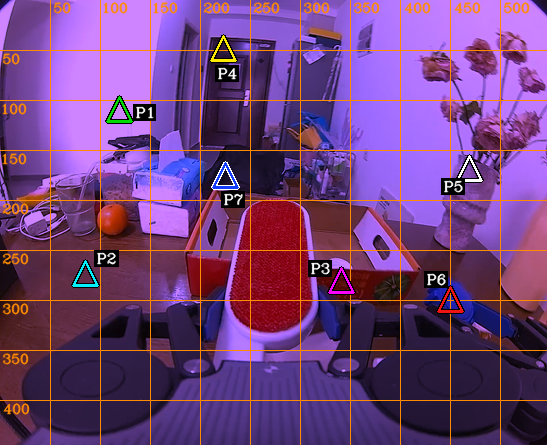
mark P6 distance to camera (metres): 0.16
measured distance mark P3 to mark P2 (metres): 0.39
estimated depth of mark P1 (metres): 2.14
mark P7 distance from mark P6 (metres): 1.68
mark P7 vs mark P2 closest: mark P2
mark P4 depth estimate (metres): 3.64
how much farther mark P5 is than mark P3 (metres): 0.14
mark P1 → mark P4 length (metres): 2.54
